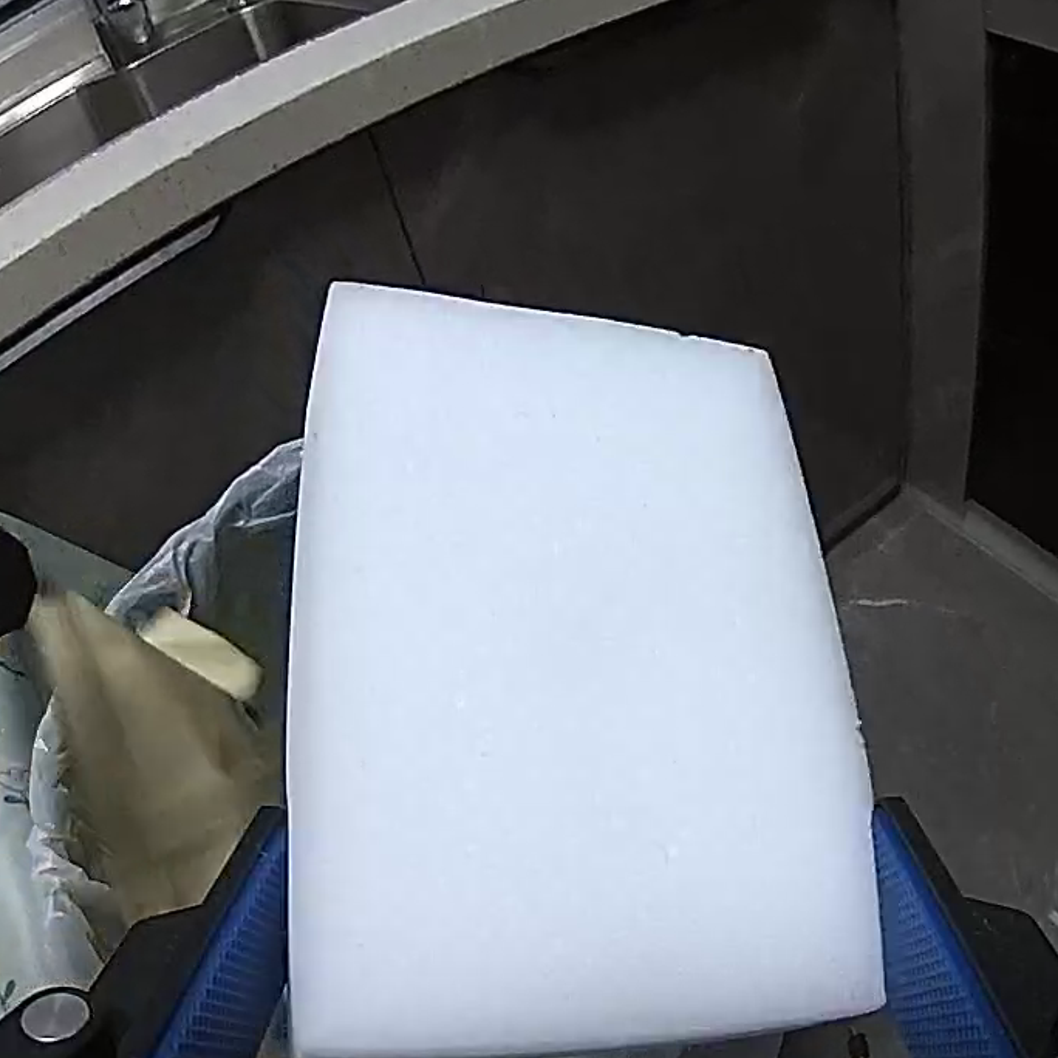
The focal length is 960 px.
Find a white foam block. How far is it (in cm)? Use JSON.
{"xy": [573, 732], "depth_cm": 10.6}
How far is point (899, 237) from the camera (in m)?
0.90
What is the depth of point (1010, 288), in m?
0.85
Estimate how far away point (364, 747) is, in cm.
10.0
